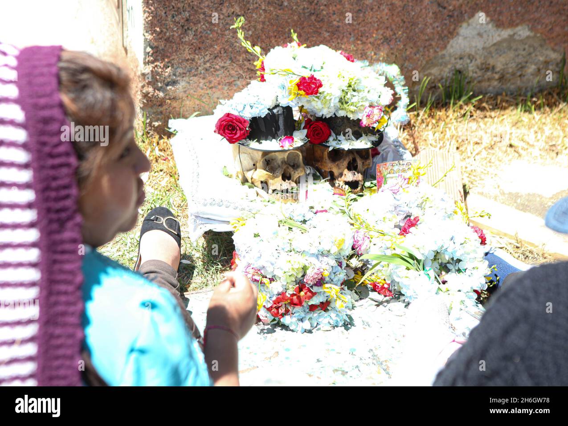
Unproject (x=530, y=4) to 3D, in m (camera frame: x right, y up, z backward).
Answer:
(1.84, 1.55, -3.47)

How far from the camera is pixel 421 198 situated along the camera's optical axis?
2.34 metres

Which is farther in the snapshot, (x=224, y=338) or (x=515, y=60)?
(x=515, y=60)

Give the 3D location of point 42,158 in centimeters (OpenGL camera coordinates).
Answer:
(-38, 9, -73)

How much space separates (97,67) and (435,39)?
315 centimetres

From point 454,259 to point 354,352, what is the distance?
2.12 feet

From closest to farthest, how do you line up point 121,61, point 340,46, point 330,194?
1. point 121,61
2. point 330,194
3. point 340,46

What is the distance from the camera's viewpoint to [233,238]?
2360 millimetres

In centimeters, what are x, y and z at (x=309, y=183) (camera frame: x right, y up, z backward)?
(14, 16, -254)

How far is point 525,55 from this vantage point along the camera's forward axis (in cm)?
367

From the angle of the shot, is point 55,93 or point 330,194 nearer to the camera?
point 55,93

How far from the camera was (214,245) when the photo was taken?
2.57 metres

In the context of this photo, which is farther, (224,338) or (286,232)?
(286,232)

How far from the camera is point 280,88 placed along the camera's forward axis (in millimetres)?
2393

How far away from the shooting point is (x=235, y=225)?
223 centimetres

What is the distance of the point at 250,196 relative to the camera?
2.45 m

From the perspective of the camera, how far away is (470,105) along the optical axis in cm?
367

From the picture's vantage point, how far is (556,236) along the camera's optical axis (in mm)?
2601

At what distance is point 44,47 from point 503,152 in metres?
3.42

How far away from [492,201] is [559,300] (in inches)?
96.8

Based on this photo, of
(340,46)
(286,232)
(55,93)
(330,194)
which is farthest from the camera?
(340,46)

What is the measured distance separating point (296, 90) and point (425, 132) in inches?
60.6
